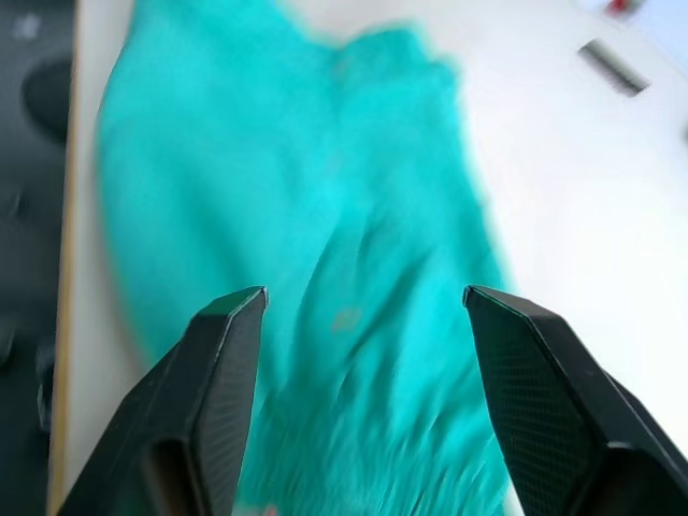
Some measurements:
Relative to the camera, is the surface at [484, 200] farther off than the surface at [221, 307]? (yes/no) -> yes
Relative to the camera, is the surface at [347, 315] farther off than the surface at [390, 48]? (yes/no) -> no
Relative to the camera, is the surface at [127, 411] farther off than the surface at [331, 294]? (yes/no) -> no
